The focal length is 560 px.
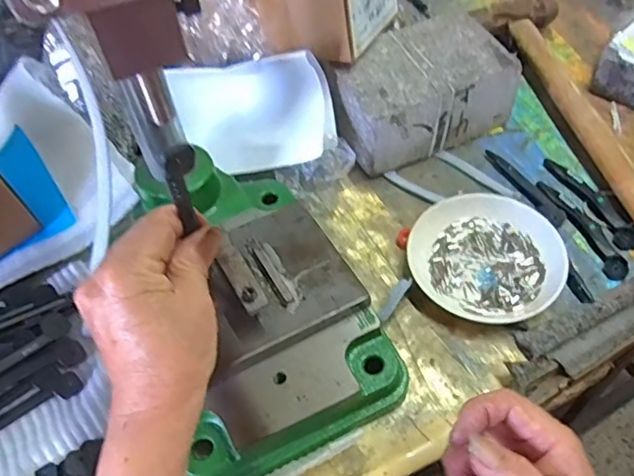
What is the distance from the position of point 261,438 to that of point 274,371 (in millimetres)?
43

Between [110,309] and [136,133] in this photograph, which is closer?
[110,309]

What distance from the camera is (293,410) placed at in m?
0.330

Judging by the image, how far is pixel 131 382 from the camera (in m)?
0.273

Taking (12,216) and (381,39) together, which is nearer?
(12,216)

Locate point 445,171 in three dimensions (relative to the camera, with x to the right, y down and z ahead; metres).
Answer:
(0.117, -0.055, 0.509)

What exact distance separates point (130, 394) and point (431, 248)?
0.846 ft

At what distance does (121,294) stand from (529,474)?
0.716 ft

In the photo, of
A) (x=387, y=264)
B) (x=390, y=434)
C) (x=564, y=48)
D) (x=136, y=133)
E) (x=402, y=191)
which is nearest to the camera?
(x=390, y=434)

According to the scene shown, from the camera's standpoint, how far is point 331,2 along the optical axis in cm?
46.4

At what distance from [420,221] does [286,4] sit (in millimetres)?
200

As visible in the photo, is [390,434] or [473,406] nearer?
[473,406]

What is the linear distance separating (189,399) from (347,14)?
12.93 inches

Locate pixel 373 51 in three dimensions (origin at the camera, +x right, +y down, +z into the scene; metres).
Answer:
(0.052, -0.155, 0.515)

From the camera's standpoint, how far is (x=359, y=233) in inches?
18.54

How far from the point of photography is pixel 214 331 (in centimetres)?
29.7

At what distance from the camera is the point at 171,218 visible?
12.05 inches

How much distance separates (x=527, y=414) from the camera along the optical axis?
0.911 ft

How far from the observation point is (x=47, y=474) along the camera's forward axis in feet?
1.134

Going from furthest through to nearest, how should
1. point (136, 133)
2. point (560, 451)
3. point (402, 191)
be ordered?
point (402, 191) > point (136, 133) > point (560, 451)

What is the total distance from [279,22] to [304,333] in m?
0.271

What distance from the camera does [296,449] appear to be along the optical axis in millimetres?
345

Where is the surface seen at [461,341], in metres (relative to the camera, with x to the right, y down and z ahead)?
(0.106, 0.076, 0.393)
